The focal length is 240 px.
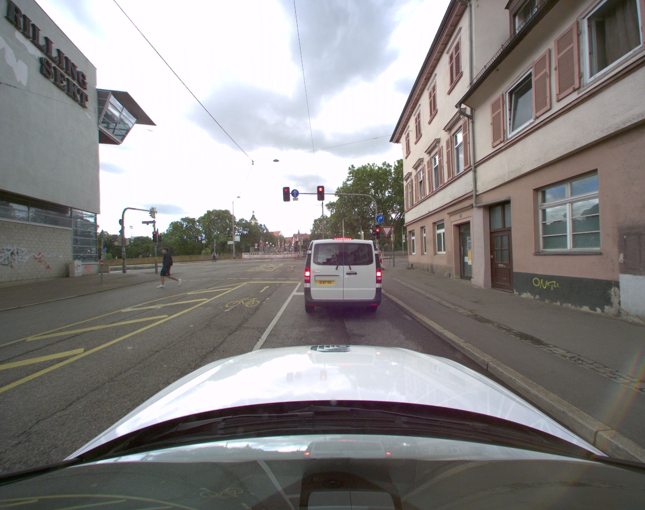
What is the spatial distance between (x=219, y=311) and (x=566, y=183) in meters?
9.44

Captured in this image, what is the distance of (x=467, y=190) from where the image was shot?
10002mm

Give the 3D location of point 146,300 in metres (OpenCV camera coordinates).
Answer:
(-5.99, 1.55, 8.02)

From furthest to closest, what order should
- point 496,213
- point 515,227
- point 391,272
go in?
point 391,272, point 496,213, point 515,227

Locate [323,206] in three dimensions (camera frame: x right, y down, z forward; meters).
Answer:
(-0.72, -8.79, 46.09)

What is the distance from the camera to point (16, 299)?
9.46m

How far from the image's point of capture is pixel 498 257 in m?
8.76

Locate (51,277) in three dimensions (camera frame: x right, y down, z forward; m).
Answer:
(-17.38, 1.45, 15.23)

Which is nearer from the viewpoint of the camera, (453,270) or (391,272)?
(453,270)

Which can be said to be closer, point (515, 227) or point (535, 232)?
point (535, 232)

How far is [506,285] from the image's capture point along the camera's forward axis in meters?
8.28

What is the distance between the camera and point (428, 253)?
14770mm

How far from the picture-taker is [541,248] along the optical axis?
22.3 ft

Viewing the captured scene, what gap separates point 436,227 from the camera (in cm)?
1396

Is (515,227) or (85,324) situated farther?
(515,227)

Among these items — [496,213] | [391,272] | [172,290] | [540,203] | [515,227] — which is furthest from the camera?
[391,272]

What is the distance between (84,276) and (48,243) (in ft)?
9.43

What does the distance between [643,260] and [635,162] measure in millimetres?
1822

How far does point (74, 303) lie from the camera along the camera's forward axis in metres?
8.14

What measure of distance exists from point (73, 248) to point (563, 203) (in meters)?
26.3

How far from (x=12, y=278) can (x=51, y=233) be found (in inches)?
142

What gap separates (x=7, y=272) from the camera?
1269 cm

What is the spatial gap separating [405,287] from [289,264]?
55.7 ft
